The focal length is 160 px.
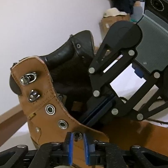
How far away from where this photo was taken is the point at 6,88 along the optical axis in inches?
56.18

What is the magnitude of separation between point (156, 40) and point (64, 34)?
171.9 centimetres

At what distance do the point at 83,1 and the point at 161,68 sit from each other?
77.42 inches

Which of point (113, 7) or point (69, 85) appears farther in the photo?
point (113, 7)

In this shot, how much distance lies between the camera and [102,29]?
85.15 inches

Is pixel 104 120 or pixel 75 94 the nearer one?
pixel 104 120

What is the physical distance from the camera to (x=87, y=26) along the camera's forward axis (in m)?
1.993

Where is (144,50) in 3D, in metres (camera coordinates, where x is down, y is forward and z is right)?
(-0.040, 0.172, 0.071)

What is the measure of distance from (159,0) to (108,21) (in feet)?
6.622

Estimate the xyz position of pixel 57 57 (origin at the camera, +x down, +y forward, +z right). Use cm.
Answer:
(-4.2, 24.3, -4.1)

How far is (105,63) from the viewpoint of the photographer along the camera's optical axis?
0.608 feet

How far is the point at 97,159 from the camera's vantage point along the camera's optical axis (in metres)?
0.092

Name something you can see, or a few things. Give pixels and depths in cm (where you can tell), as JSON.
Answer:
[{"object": "lowest visible eyelet", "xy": [76, 135]}, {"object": "tan leather boot", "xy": [150, 137], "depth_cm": 19.2}]

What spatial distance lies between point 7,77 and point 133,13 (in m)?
2.031

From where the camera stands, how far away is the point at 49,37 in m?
1.648

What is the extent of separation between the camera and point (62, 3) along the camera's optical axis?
5.359ft

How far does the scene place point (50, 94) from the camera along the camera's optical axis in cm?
17.5

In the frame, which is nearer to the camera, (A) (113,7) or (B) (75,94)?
(B) (75,94)
